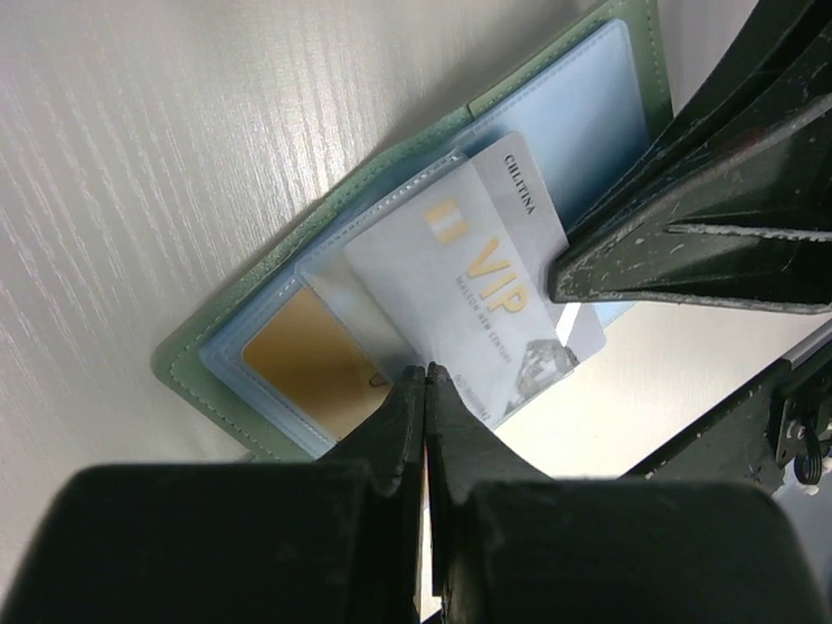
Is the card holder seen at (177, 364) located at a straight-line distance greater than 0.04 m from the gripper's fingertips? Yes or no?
yes
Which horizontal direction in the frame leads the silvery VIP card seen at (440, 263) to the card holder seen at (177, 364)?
left
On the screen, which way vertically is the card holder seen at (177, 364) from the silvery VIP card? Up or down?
down
